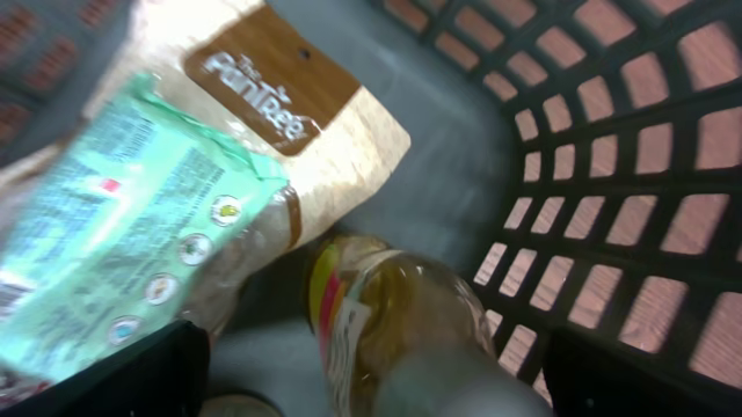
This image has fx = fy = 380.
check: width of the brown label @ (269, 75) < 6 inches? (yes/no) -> yes
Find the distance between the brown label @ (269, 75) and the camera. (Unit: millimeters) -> 186
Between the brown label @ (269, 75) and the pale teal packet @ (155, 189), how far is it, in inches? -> 3.0
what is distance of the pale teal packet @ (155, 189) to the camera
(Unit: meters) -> 0.149
